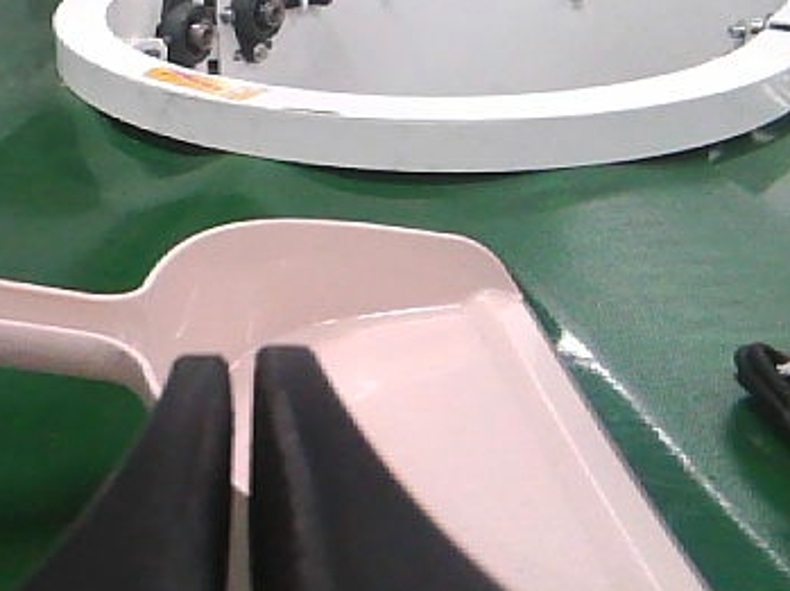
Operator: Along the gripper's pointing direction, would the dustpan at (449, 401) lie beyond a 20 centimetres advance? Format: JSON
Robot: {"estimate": true}
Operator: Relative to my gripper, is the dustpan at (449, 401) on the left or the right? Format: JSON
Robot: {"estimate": "right"}
